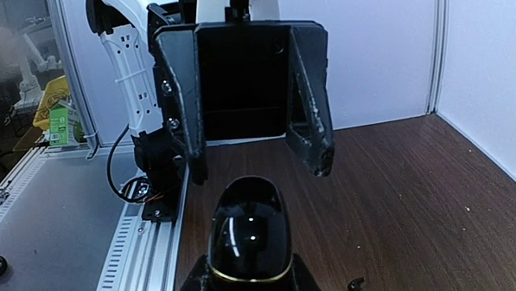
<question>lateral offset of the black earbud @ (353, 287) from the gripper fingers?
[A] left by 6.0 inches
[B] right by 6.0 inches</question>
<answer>B</answer>
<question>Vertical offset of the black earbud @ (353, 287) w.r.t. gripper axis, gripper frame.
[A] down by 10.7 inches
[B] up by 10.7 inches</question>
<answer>A</answer>
